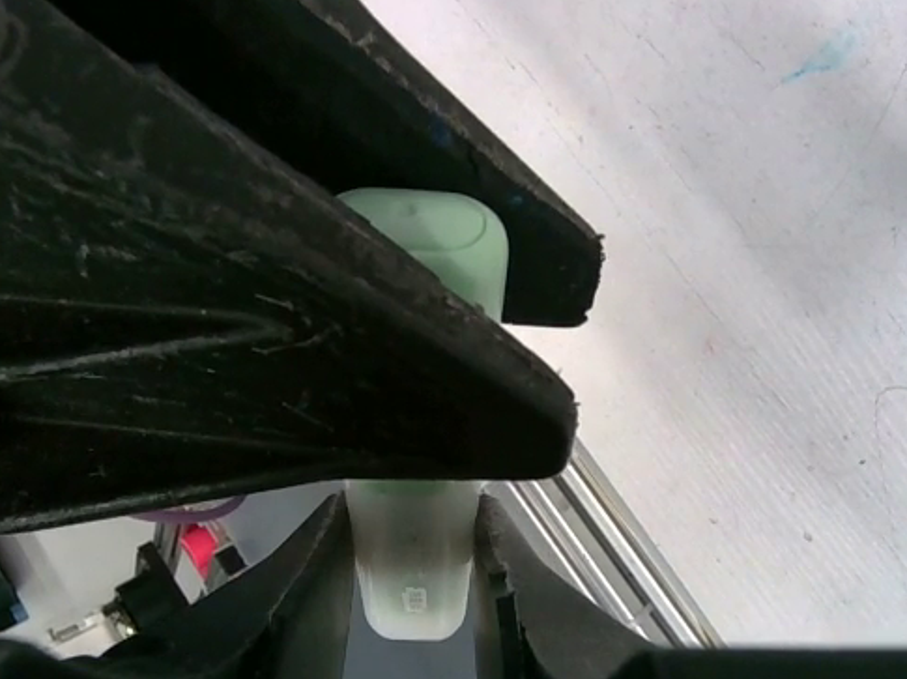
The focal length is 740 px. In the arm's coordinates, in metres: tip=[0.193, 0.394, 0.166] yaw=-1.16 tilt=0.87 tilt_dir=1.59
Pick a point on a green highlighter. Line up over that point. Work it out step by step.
Green highlighter: at (412, 528)
Going straight down, the gripper lands at: (775, 308)
Gap right in the picture ≈ 0.013 m (measured in the arm's xy plane; from this camera angle, the point appears left of the landing spot)
Gap up in the picture ≈ 0.011 m (measured in the arm's xy plane; from this camera angle, the point appears below the landing spot)
Picture right, in the arm's axes = (cos(yaw), sin(yaw)) = (cos(-1.16), sin(-1.16)) = (0.399, -0.917)
Picture up, in the arm's axes = (-sin(yaw), cos(yaw)) = (0.917, 0.399)
Move = gap right × picture right + gap up × picture up = 0.013 × (0.399, -0.917) + 0.011 × (0.917, 0.399) = (0.015, -0.008) m
Goal = tip + move = (0.193, 0.394) + (0.015, -0.008) = (0.208, 0.386) m
Distance to move = √(0.015² + (-0.008)²) = 0.017 m
Lined up already (within 0.02 m)? 0.017 < 0.02, so yes
